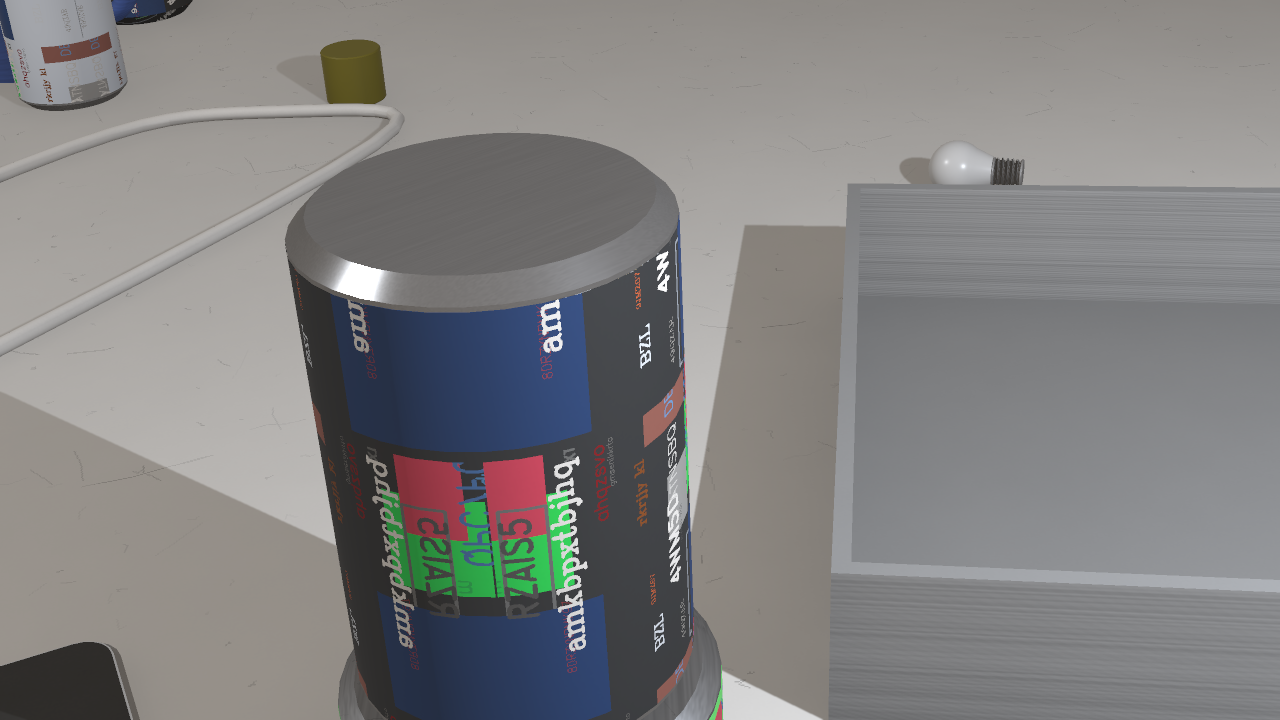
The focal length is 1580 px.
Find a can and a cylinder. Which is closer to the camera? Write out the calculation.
Can: at (502, 425), depth ≈ 27.9 cm
Cylinder: at (353, 72), depth ≈ 75.5 cm
Compare the depths: 27.9 < 75.5
Closer: can
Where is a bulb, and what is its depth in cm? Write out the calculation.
Position in the image: (972, 166)
Edge pixels: (930, 161), (1024, 164)
Size in the image = √((1024 - 930)² + (164 - 161)²) = 94 px
Actual size ≈ 3.7 cm
Distance = focal length · actual size / size in the image = 1580 · 3.7 / 94 = 62.2 cm
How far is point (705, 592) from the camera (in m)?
0.42
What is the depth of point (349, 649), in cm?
41.0
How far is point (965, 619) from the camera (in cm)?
35.8
